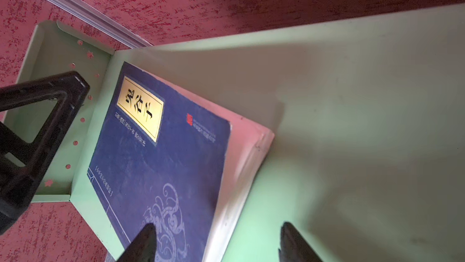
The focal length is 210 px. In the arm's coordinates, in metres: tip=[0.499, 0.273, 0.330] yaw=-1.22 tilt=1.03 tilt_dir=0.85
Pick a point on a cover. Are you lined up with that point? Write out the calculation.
Cover: pixel (156, 166)
Spot straight below the gripper: (227, 234)
Offset right in the picture ≈ -0.056 m
Offset up in the picture ≈ 0.036 m
Picture right, in the arm's axes = (cos(yaw), sin(yaw)) = (cos(-1.22), sin(-1.22)) = (0.344, -0.939)
Picture up, in the arm's axes = (-sin(yaw), cos(yaw)) = (0.939, 0.344)
Move = offset right × picture right + offset up × picture up = -0.056 × (0.344, -0.939) + 0.036 × (0.939, 0.344) = (0.015, 0.065) m
New position = tip + move = (0.499, 0.273) + (0.015, 0.065) = (0.514, 0.338) m
Distance to move = √(0.015² + 0.065²) = 0.067 m
Lined up (within 0.02 m)? 0.067 ≥ 0.02, so no
